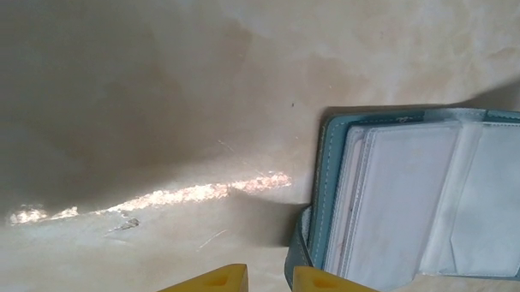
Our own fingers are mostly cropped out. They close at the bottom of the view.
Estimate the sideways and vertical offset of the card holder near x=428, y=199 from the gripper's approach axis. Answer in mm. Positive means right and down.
82, 23

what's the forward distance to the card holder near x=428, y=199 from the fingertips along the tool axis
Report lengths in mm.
79

